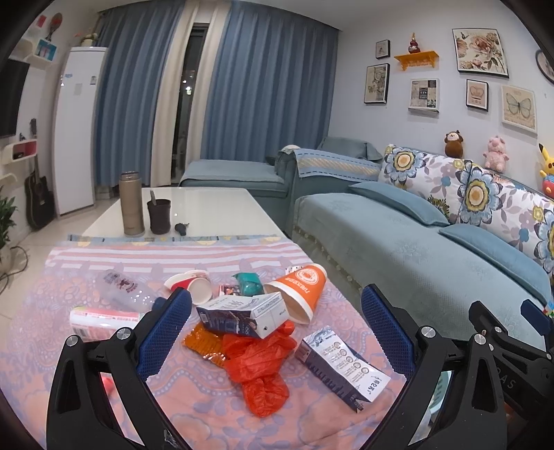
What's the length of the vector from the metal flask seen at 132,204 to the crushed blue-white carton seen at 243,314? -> 0.495 m
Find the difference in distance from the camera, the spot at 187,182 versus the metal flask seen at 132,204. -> 0.716 m
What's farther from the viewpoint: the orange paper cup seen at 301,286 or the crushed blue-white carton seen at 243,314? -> the orange paper cup
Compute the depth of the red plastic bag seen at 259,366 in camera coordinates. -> 0.209 m
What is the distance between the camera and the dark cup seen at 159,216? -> 0.561 m
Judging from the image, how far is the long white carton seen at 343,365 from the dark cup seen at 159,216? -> 0.587 m
